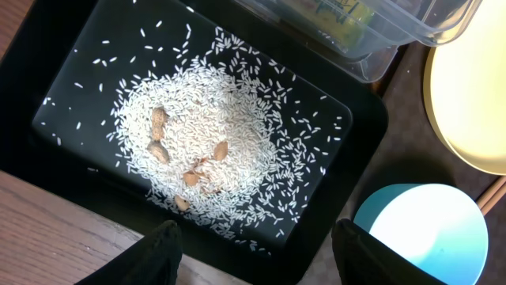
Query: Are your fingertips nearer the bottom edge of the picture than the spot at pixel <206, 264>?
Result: no
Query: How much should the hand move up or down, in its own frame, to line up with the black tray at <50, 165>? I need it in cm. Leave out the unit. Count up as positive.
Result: -3.7
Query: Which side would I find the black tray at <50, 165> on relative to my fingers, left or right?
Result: left
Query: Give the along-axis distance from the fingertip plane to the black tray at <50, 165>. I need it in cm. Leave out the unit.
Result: 10.9
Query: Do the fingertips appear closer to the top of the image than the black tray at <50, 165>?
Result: no
